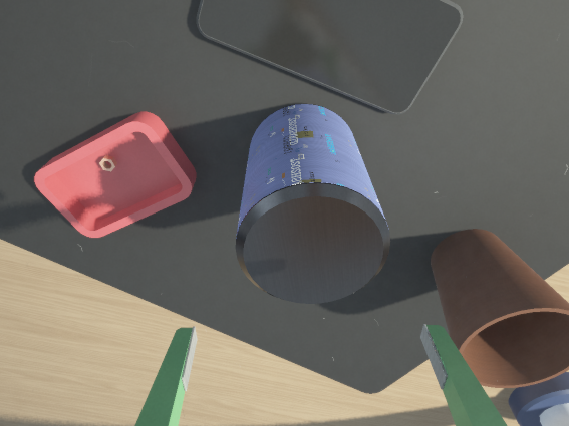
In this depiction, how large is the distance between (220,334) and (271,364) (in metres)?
0.071

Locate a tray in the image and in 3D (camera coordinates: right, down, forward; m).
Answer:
(126, 183), at (-0.117, -0.022, 0.284)

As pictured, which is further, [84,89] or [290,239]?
[84,89]

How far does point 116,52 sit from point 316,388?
0.391m

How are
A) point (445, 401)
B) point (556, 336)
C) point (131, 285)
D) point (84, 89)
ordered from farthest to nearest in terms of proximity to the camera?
point (445, 401)
point (131, 285)
point (556, 336)
point (84, 89)

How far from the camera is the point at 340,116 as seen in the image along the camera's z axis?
26.0 centimetres

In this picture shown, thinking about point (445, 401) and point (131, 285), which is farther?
point (445, 401)

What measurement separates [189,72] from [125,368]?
336 millimetres

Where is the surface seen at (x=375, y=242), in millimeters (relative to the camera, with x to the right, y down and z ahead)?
(42, 13, 180)

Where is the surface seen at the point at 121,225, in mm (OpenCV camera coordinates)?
(-122, 9, 287)

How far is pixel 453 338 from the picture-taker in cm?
26.7

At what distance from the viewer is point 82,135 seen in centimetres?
26.5

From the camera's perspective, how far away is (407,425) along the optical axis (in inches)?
19.33

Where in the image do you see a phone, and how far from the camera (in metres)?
(332,26), 0.221 metres

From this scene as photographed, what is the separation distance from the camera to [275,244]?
0.180m

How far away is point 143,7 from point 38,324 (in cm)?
32.5

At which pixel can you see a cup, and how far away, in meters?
(499,293), 0.250 meters

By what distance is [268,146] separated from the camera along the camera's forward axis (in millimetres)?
214

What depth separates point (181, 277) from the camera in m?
0.343

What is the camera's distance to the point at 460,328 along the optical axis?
0.258 meters

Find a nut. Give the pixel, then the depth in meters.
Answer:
[107,166], 0.273 meters

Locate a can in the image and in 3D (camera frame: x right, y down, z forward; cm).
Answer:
(309, 209), at (1.1, -0.1, 17.0)
